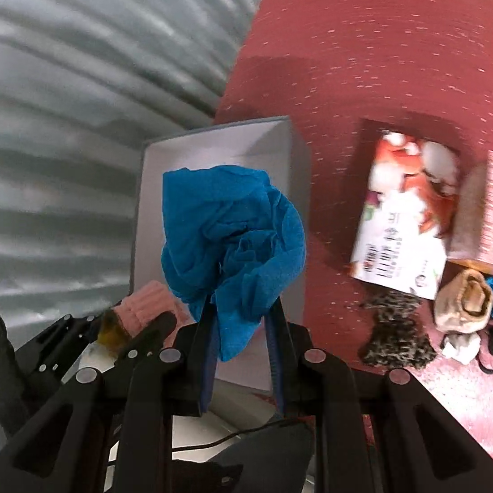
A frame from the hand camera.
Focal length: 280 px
<question>To get the rolled beige cloth at (464, 302) to the horizontal middle of the wrist-camera image, which way does it need to be moved sideways?</question>
<answer>left</answer>
<question>If the fingers spread to 0.034 m, is the blue cloth at (231, 230) narrow enough for them? (yes/no)</question>
<answer>no</answer>
<question>Which side of the image should the printed packet at (396, 230) move toward to become horizontally centred?</question>
<answer>left</answer>
